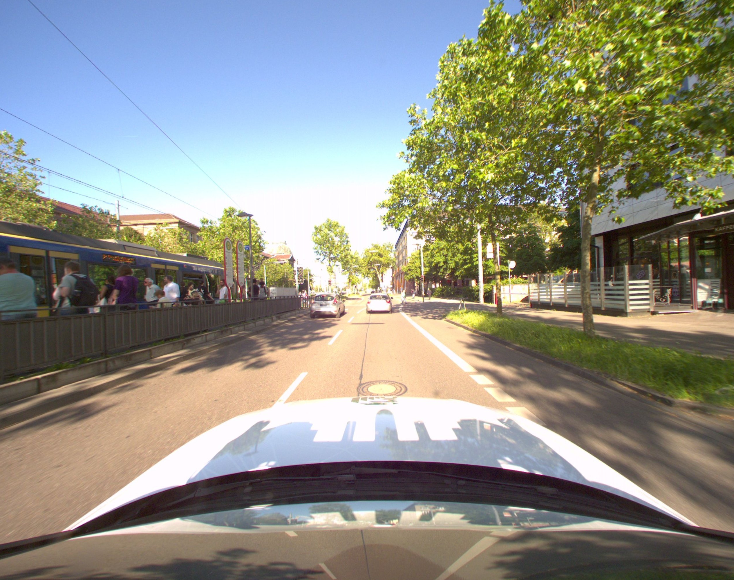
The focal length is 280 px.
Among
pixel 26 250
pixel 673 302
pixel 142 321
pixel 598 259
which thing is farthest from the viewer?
pixel 598 259

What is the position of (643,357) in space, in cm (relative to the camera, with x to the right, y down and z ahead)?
(439, 106, 440)

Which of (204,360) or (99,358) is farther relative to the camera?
(204,360)

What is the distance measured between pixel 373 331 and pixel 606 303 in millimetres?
10263

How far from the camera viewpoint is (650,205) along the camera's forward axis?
44.1 feet

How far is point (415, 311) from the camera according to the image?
68.3ft

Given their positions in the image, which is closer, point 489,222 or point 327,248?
point 489,222

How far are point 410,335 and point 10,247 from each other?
421 inches

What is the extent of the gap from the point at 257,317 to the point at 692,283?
17914mm

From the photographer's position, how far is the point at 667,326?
8551 millimetres

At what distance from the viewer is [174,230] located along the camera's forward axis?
36809mm

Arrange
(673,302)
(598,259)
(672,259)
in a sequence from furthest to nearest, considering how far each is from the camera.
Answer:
1. (598,259)
2. (672,259)
3. (673,302)

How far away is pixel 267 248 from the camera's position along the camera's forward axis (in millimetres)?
37872

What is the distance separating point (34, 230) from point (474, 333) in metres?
13.1

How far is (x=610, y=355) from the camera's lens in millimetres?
4976

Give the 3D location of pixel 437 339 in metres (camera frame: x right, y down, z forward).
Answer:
(2.22, 1.53, 8.78)

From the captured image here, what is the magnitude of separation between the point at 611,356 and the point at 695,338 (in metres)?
4.17

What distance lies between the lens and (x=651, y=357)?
169 inches

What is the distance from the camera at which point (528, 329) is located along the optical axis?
7.21 m

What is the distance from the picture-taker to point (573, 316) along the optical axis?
12287 mm

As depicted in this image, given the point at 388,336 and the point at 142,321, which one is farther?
the point at 388,336

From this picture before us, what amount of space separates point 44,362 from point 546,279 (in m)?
21.3

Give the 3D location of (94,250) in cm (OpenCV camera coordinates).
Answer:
(-854, -122, 893)
